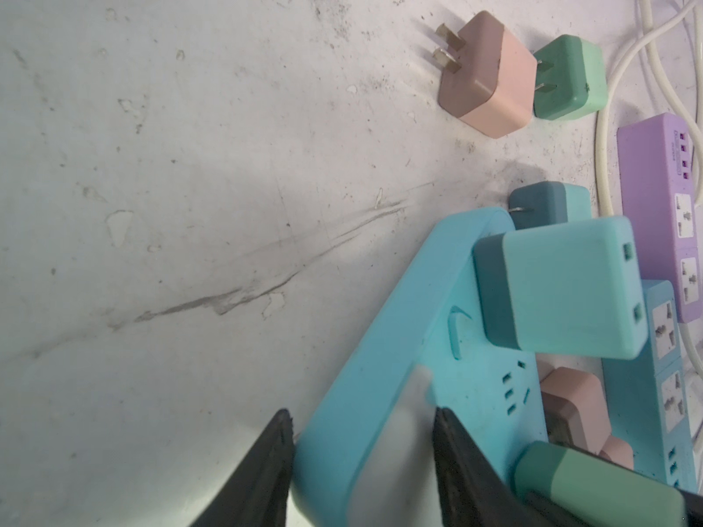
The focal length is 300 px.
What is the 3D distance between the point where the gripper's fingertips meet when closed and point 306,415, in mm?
39

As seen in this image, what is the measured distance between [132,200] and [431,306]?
107 millimetres

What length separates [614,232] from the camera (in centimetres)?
8.4

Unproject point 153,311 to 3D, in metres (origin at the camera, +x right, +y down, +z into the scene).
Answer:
(-0.067, 0.015, 0.105)

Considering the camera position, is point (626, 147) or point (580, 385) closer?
point (580, 385)

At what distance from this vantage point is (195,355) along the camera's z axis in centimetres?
10.9

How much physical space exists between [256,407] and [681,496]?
0.486 ft

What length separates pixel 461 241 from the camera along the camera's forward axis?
123mm

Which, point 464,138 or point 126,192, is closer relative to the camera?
point 126,192

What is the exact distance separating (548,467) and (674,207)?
9.47 inches

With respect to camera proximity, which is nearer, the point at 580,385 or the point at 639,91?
the point at 580,385

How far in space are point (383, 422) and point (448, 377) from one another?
0.030 m

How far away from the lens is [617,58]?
0.251 meters

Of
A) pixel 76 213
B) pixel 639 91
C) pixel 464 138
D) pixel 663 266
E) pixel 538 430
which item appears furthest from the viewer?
pixel 639 91

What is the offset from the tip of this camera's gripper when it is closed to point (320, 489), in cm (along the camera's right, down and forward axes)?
(-1.3, 0.7, -1.4)

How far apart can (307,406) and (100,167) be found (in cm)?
10.8

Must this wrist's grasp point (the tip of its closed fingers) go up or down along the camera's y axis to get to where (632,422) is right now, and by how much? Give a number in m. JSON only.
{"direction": "down", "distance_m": 0.061}

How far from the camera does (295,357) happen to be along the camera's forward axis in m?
0.124

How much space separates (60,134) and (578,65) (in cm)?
25.5

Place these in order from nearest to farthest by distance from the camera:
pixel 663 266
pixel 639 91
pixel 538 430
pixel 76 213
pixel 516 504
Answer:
1. pixel 516 504
2. pixel 76 213
3. pixel 538 430
4. pixel 663 266
5. pixel 639 91

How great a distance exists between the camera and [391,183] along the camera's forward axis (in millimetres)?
146

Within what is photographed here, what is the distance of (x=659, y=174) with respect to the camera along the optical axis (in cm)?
22.3

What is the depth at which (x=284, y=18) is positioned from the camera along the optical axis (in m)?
0.126

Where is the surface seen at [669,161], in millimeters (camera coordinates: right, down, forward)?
(252, -75, 220)

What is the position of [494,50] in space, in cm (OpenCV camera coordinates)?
(7.1, -9.8, 14.1)

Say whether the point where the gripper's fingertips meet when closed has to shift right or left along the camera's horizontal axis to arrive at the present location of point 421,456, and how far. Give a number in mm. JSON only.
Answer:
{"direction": "right", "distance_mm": 17}

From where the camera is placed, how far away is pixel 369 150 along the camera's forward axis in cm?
14.1
